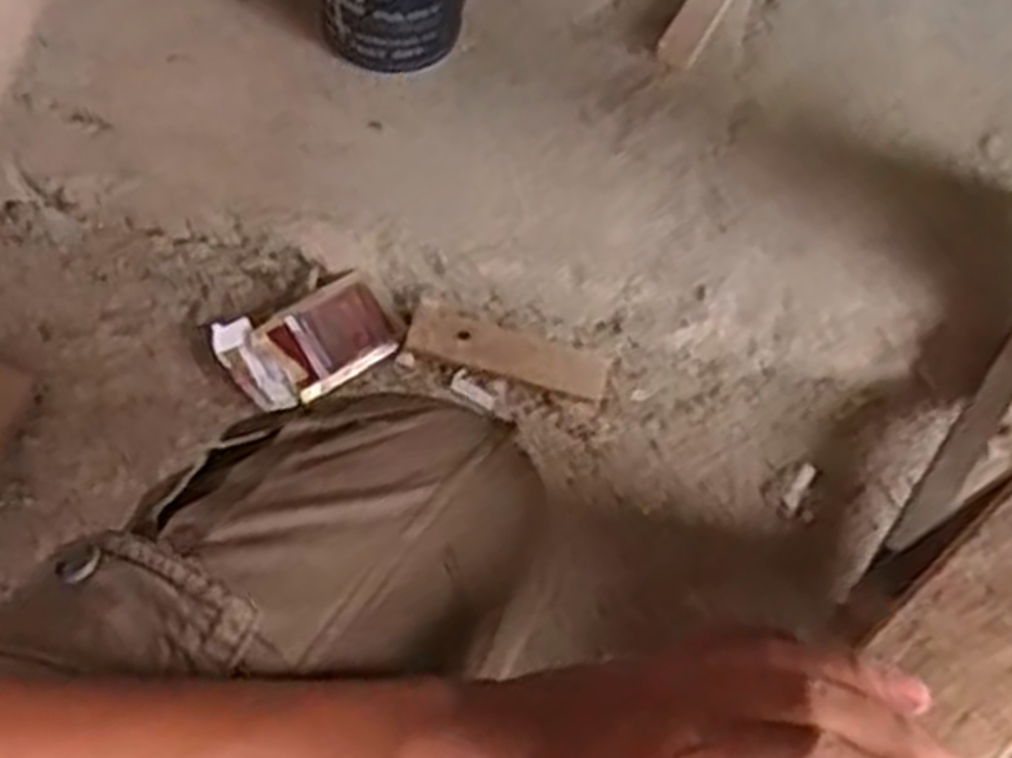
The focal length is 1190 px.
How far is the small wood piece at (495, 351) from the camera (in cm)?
79.7
